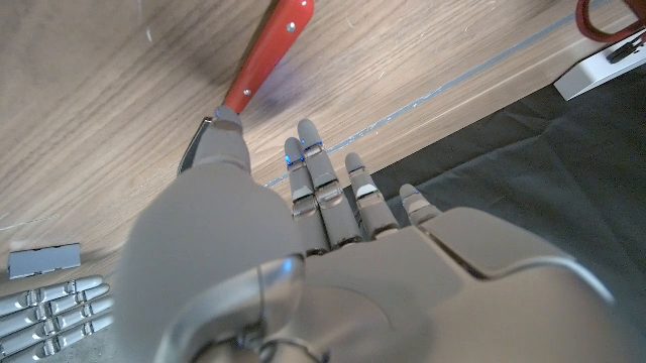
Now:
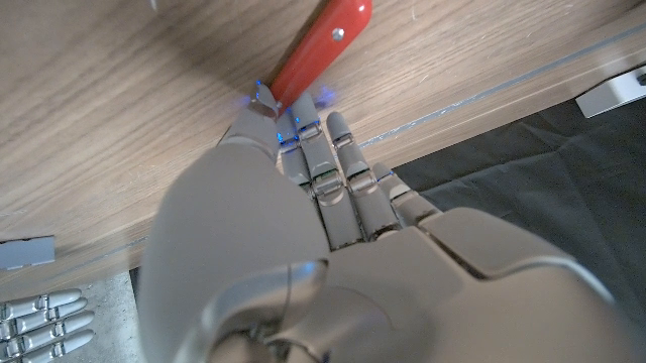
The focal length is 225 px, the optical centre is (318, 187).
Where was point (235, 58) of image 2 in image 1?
[213, 71]
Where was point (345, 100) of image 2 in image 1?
[315, 99]
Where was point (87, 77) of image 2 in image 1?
[106, 93]
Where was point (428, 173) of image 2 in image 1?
[420, 168]
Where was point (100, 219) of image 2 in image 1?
[117, 225]
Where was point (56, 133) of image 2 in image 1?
[84, 141]
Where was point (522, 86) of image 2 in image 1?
[486, 75]
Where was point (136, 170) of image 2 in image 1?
[146, 174]
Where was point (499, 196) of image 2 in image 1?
[490, 183]
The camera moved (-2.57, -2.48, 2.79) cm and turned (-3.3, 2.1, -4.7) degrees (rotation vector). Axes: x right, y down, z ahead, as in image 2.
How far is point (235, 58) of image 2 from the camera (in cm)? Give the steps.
In image 1: (213, 71)
Lens distortion: small, but non-square pixels can throw off triangulation
Depth ≈ 10.8 cm
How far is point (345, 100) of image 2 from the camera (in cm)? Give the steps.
In image 1: (315, 99)
Lens distortion: small, but non-square pixels can throw off triangulation
Depth ≈ 17.8 cm
